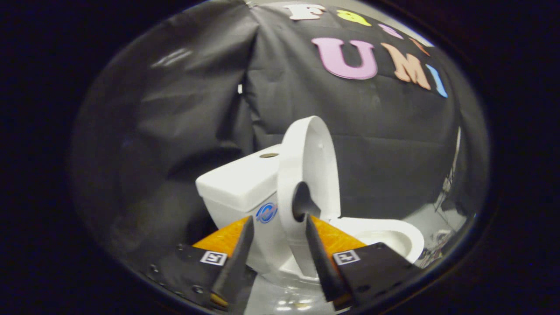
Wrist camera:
Input: The tank at x=238, y=181 and the cloth wall at x=175, y=118: how much farther off is the second one in inches? Format: JSON
Output: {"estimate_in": 3.0}
Input: Where along the depth axis is the point at x=173, y=103, counting from the camera in inches? Format: JSON
Output: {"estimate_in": 10.5}
Input: Find the distance between the point at x=166, y=215 and the camera. [inches] Format: JSON
Output: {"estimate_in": 8.7}
Input: I want to know how far the point at x=404, y=155 is from the camera. [inches] Format: JSON
Output: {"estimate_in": 23.1}
Input: what depth is the point at x=188, y=135 at
[inches] Format: JSON
Output: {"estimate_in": 11.9}
Input: Guess how far the point at x=353, y=213 is from the lens. [inches] Format: JSON
Output: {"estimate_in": 29.4}
Input: Please identify which of the point at x=224, y=75 and the point at x=193, y=151 is nearest the camera. Format: JSON
Output: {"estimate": "point at x=193, y=151"}
